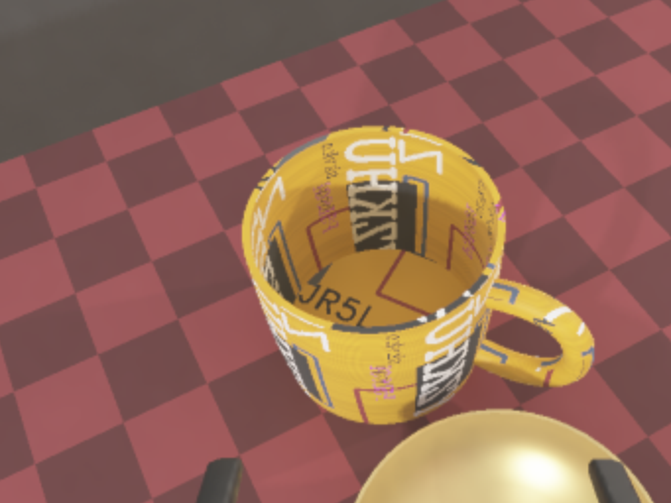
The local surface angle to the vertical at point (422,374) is 3 deg.
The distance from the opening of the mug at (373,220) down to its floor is 6.4cm.
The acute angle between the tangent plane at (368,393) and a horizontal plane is 86 deg.
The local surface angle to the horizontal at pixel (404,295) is 0 deg.
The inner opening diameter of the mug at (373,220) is 7.9cm.
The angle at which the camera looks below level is 53 deg.
